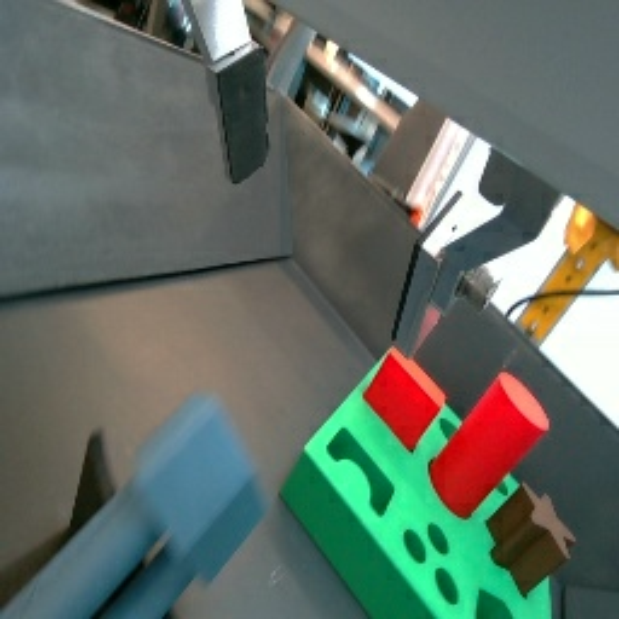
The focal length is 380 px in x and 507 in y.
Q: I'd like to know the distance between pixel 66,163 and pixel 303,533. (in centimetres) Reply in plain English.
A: Close to 33.7 centimetres.
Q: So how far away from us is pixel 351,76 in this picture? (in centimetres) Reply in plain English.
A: Somewhere near 217.8 centimetres.
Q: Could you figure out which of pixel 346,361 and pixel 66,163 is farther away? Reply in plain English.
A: The more distant is pixel 346,361.
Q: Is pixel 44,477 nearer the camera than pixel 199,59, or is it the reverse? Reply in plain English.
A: Pixel 44,477, I think.
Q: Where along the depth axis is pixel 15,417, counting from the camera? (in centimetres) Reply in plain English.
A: I'd estimate 26.4 centimetres.
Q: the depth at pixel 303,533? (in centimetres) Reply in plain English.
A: 32.3 centimetres, roughly.
